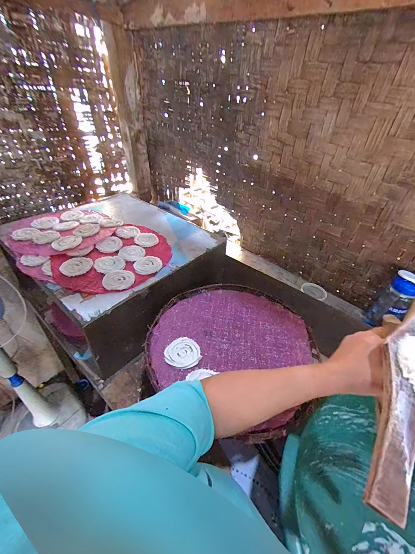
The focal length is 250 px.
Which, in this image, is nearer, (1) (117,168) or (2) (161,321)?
(2) (161,321)

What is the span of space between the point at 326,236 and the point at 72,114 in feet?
3.672

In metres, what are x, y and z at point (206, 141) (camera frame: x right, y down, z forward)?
(-0.006, -0.543, 0.988)

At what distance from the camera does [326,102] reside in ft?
2.058

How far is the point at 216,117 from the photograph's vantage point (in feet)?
2.923

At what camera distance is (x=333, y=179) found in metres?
0.698

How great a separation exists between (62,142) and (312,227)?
3.523 feet

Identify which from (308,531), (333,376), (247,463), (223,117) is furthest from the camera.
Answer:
(223,117)

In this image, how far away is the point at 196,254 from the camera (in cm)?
77.8

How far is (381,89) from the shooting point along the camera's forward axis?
0.541 m

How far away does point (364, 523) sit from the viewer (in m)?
0.487

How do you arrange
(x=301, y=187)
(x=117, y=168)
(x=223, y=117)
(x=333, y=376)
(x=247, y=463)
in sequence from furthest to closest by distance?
(x=117, y=168), (x=223, y=117), (x=301, y=187), (x=247, y=463), (x=333, y=376)

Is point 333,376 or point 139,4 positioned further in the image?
point 139,4

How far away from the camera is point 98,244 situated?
0.770 m

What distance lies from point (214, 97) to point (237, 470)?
3.609 feet

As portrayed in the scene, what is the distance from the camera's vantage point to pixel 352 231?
73.0 cm

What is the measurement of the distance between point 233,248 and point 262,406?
77.9 cm

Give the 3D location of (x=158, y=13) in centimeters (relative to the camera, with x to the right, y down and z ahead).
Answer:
(-15.4, -82.9, 77.4)

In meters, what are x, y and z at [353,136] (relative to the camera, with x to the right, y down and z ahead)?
(0.368, -0.353, 0.618)

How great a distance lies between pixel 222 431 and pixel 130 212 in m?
0.882

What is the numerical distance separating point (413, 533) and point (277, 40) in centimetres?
116.4

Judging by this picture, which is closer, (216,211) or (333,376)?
(333,376)

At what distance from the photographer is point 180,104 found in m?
0.978
